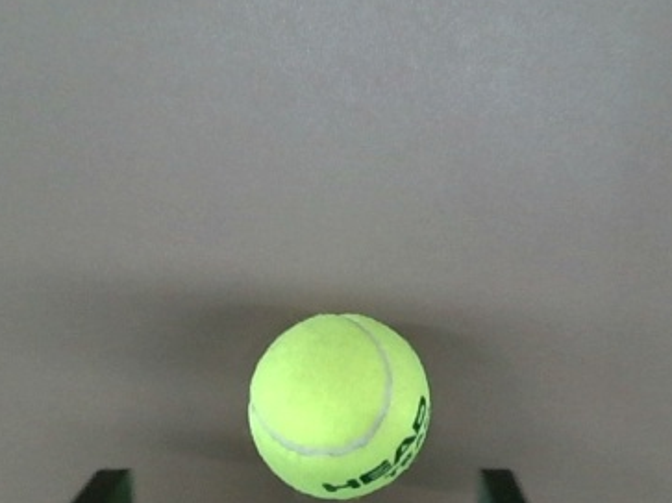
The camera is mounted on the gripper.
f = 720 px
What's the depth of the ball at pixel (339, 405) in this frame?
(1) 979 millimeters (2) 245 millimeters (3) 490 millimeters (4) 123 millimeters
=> (2) 245 millimeters
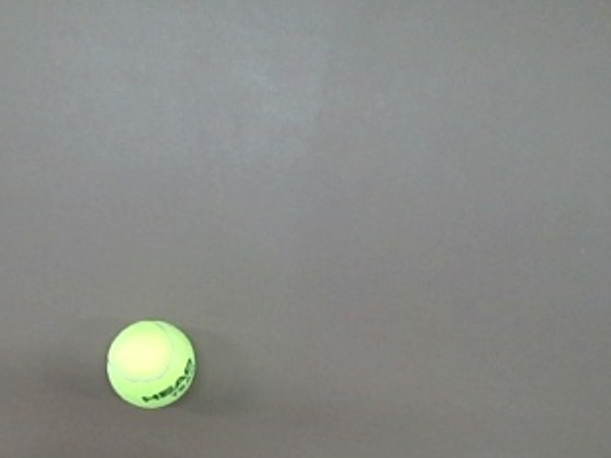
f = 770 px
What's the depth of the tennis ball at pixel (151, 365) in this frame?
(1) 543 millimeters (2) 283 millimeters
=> (1) 543 millimeters
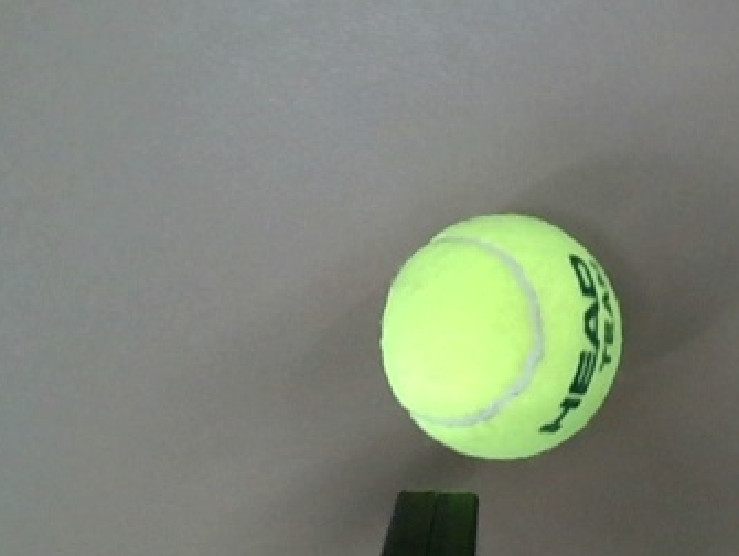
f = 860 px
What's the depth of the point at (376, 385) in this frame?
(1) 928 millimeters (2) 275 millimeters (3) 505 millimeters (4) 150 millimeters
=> (2) 275 millimeters
